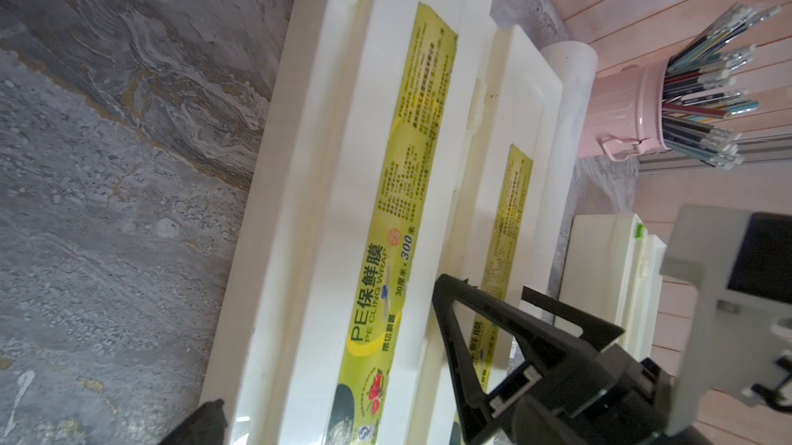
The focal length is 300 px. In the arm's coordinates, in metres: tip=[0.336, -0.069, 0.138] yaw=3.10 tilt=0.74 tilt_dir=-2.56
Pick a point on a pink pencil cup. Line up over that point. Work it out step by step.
Pink pencil cup: at (620, 134)
Where the gripper would land: (316, 367)
Gap right in the image ≈ 0.390 m
Gap up in the image ≈ 0.149 m
Image right, in the arm's axes = (cos(yaw), sin(yaw)) = (cos(3.10), sin(3.10)) = (-0.999, 0.042)
Image up, in the arm's axes = (-sin(yaw), cos(yaw)) = (-0.042, -0.999)
Move = gap right × image right + gap up × image up = 0.390 × (-0.999, 0.042) + 0.149 × (-0.042, -0.999) = (-0.396, -0.132) m
New position = tip + move = (0.336, -0.069) + (-0.396, -0.132) = (-0.060, -0.201) m
Distance to move = √((-0.396)² + (-0.132)²) = 0.417 m
Lined up before moving (within 0.02 m)? 0.417 ≥ 0.02, so no
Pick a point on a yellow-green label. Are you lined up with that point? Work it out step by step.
Yellow-green label: at (408, 158)
Where the gripper would land: (316, 367)
Gap right in the image ≈ 0.050 m
Gap up in the image ≈ 0.085 m
Image right, in the arm's axes = (cos(yaw), sin(yaw)) = (cos(3.10), sin(3.10)) = (-0.999, 0.042)
Image up, in the arm's axes = (-sin(yaw), cos(yaw)) = (-0.042, -0.999)
Move = gap right × image right + gap up × image up = 0.050 × (-0.999, 0.042) + 0.085 × (-0.042, -0.999) = (-0.054, -0.083) m
New position = tip + move = (0.336, -0.069) + (-0.054, -0.083) = (0.282, -0.152) m
Distance to move = √((-0.054)² + (-0.083)²) = 0.099 m
Lined up (within 0.02 m)? 0.099 ≥ 0.02, so no
